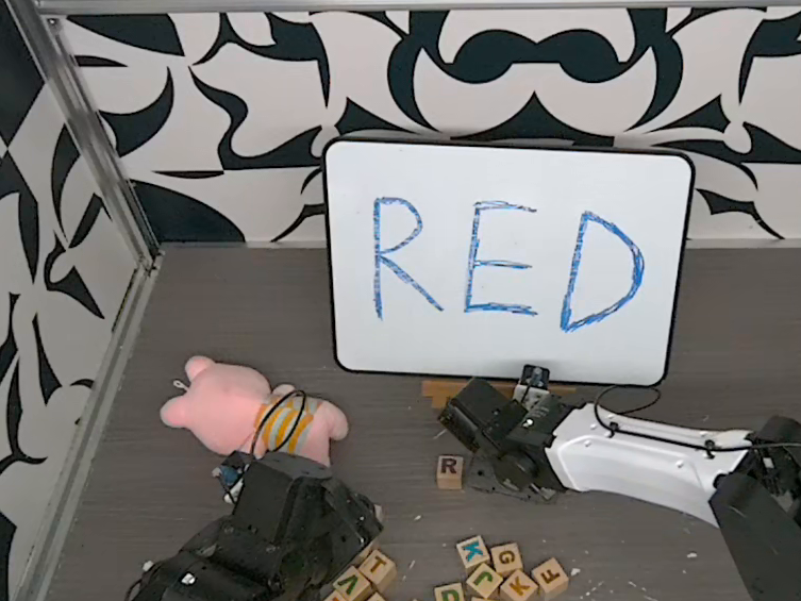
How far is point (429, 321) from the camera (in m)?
0.979
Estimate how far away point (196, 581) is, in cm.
56.0
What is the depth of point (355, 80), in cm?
105.8
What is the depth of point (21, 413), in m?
0.962
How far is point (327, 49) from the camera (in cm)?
102.2
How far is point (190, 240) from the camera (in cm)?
126.0
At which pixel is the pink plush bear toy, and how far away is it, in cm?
(223, 401), 95.7 cm
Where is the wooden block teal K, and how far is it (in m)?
(472, 550), 0.898 m
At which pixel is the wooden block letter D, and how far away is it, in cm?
(451, 600), 86.2 cm
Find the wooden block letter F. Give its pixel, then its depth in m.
(550, 576), 0.878 m
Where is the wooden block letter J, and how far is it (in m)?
(483, 581), 0.877 m
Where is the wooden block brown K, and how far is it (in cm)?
(519, 586), 87.2 cm
